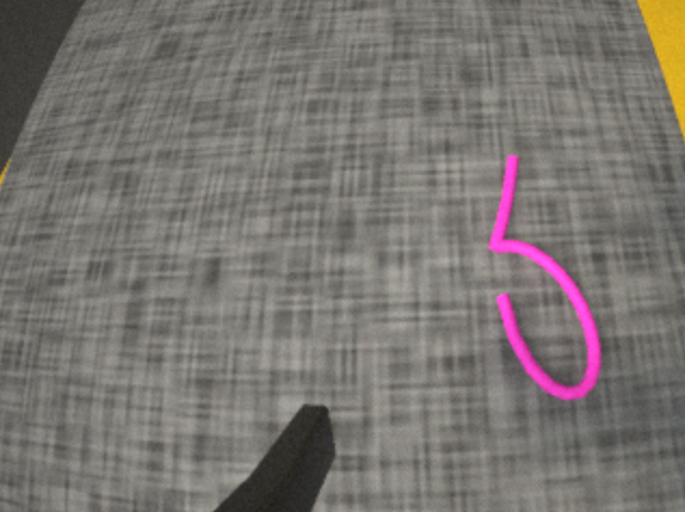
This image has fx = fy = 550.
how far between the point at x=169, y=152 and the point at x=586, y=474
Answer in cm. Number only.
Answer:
23.3
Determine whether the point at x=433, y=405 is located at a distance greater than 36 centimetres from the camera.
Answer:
no
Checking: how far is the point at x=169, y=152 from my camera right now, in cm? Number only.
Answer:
26.6
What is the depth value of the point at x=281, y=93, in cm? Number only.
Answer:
26.9
